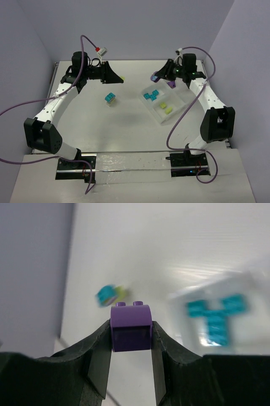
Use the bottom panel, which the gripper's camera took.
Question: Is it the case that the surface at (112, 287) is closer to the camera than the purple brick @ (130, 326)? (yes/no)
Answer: no

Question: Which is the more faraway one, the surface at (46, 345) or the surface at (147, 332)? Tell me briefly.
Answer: The surface at (46, 345), it's more distant.

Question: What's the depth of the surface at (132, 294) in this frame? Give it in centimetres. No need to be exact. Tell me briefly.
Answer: The surface at (132, 294) sits about 46 centimetres away.

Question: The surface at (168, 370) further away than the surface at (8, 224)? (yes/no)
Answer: no

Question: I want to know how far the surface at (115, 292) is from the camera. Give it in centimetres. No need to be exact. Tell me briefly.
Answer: It's roughly 44 centimetres from the lens.

